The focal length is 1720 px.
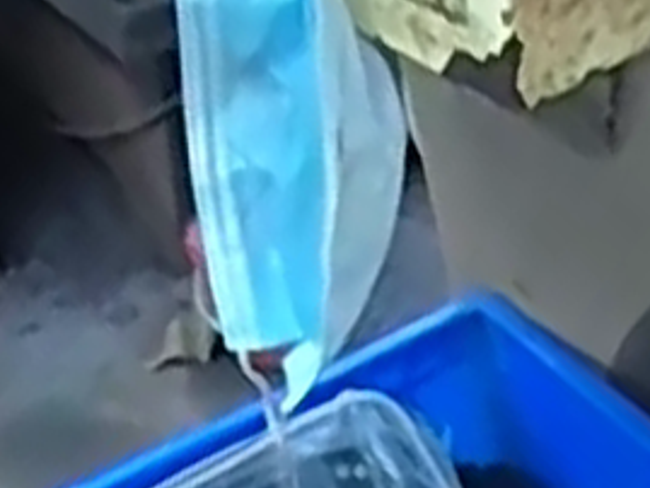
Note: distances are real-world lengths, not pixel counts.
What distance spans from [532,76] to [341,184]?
8.8 centimetres

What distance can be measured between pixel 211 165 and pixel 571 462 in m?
0.299

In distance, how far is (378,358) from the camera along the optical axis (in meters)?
0.879

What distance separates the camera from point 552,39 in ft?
1.722

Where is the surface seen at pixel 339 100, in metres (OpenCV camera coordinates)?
(0.005, -0.047, 0.566)

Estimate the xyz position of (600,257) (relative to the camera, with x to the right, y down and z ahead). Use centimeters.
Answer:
(12.8, 0.6, 80.2)

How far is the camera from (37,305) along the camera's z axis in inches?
87.78

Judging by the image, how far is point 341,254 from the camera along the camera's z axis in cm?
59.5

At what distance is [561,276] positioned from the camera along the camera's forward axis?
0.836 metres

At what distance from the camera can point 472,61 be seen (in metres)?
0.544

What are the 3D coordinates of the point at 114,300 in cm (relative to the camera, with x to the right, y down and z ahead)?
(-27.4, 7.4, 224.9)

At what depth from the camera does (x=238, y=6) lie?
605 mm

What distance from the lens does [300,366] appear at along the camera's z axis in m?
0.620

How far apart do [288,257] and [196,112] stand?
70mm

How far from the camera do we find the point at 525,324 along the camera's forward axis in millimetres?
863
